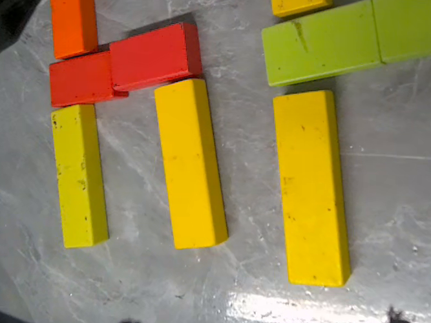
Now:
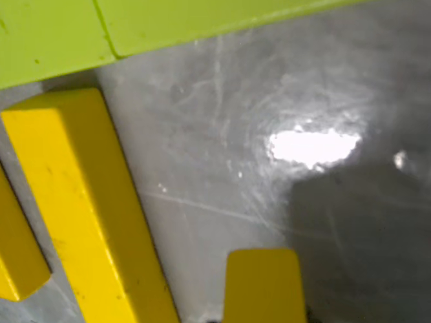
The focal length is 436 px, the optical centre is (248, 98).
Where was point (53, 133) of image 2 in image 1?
[317, 104]
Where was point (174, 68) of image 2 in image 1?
[389, 78]
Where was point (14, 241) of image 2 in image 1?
[216, 203]
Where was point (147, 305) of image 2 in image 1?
[339, 222]
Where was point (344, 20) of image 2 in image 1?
out of view
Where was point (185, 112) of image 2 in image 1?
[390, 101]
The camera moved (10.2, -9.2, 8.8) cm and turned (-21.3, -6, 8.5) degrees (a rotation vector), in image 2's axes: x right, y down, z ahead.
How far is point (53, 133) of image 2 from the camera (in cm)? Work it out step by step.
Same point in image 1: (317, 104)
Lens distortion: small
Corrected for the turn = (317, 104) rotated by (21.3, 6, -8.5) degrees = (359, -82)
Disparity in x = 359 - 53 = 306 px
Pixels from centre = 359 - 248 = 111 px
Depth = (focal length * move right - pixels from centre * move ahead) / disparity = (436 * 10.2 - 111 * 8.8) / 306 = (4447.2 - 976.8) / 306 = 3470.4 / 306 = 11.3 cm
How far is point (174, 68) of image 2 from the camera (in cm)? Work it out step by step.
Same point in image 1: (389, 78)
Lens distortion: small
Corrected for the turn = (389, 78) rotated by (21.3, 6, -8.5) degrees = (441, -129)
Disparity in x = 441 - 174 = 267 px
Pixels from centre = 441 - 248 = 193 px
Depth = (focal length * move right - pixels from centre * move ahead) / disparity = (436 * 10.2 - 193 * 8.8) / 267 = (4447.2 - 1698.4) / 267 = 2748.8 / 267 = 10.3 cm
